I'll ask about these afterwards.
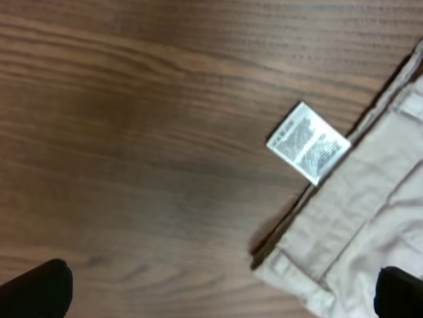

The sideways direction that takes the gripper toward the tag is right.
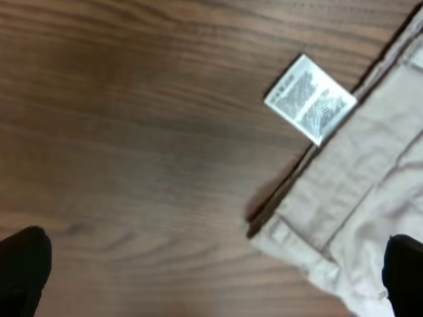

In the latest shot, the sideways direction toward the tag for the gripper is right.
